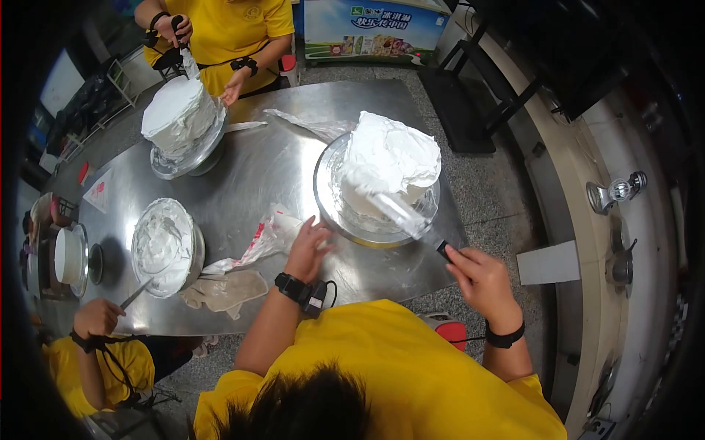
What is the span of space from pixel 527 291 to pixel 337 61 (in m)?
2.479

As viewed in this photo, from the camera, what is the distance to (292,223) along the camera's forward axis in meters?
0.522

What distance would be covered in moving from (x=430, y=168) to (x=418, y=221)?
0.382ft

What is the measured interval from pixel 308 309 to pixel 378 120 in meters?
0.368

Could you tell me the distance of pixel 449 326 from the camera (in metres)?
1.034

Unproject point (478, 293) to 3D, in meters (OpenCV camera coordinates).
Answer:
(0.155, 0.090, 0.255)

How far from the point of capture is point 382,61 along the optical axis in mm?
1611

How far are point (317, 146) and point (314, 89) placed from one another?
0.254 meters

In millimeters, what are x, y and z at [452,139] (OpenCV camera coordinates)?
(723, -661, 1562)

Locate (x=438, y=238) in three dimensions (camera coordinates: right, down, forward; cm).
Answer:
(22.2, 4.0, 60.3)

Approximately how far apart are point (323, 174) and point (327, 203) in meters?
0.071

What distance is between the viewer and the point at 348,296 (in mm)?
547

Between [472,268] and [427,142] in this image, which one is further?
[427,142]

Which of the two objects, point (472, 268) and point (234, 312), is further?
point (234, 312)

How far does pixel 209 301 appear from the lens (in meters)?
0.481

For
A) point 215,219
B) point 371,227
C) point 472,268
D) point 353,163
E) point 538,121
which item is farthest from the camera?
point 538,121

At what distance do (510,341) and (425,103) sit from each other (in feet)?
6.206

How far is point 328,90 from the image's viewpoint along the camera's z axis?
705 mm

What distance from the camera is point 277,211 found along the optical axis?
1.666ft

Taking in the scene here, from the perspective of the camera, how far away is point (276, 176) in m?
0.606

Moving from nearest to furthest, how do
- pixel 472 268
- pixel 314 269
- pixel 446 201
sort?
1. pixel 472 268
2. pixel 314 269
3. pixel 446 201

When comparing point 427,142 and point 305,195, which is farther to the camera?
point 305,195

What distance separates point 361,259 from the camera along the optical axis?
580 millimetres
